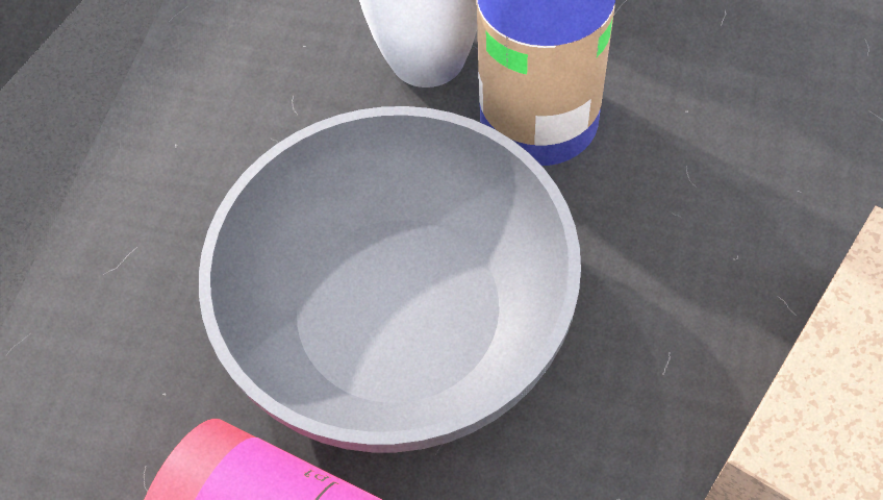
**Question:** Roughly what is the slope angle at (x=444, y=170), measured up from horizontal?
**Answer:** 50°

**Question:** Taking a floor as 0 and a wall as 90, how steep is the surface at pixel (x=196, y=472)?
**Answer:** 8°

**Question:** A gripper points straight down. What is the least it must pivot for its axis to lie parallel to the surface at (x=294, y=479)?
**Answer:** 53°

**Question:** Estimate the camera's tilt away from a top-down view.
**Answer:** 29°

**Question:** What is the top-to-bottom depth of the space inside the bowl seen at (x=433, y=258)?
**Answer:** 0.04 metres

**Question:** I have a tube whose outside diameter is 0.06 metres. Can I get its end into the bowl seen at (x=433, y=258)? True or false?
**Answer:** true

